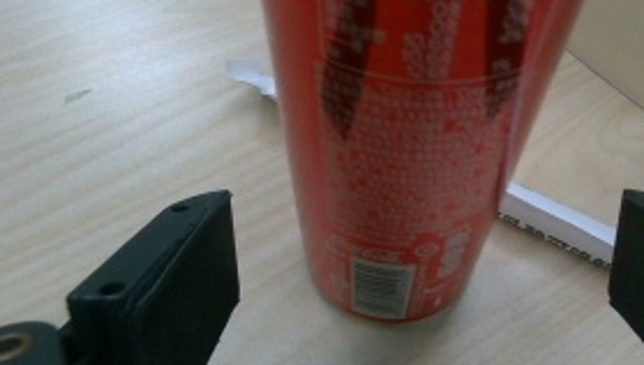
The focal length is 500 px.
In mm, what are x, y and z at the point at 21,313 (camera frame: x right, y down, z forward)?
(-90, 40, 165)

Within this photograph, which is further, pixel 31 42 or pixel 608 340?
pixel 31 42

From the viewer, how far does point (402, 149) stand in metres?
0.091

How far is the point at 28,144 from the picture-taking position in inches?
8.09

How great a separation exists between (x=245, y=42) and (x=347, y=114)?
16.1 cm

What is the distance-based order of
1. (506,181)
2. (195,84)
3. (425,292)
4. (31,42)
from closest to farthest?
(506,181) < (425,292) < (195,84) < (31,42)

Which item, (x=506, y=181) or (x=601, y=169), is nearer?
(x=506, y=181)

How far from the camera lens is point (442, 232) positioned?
11.1cm

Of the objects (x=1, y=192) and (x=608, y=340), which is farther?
(x=1, y=192)

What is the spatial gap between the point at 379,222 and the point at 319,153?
0.021 m

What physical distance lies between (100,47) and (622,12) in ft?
0.741

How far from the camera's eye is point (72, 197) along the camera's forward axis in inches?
7.47

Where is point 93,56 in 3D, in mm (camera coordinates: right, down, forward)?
(-99, -55, 235)

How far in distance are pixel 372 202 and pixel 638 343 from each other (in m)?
0.108

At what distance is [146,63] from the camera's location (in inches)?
9.08

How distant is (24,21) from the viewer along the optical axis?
0.823ft

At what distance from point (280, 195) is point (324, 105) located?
0.097m

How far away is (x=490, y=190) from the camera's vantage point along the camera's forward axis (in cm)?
10.7

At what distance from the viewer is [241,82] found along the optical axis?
0.718 feet

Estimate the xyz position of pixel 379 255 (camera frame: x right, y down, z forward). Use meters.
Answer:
(0.014, 0.017, 0.119)

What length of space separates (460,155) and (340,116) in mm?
24

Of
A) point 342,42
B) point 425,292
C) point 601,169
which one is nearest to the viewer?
point 342,42

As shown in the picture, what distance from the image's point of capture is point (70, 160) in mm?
200
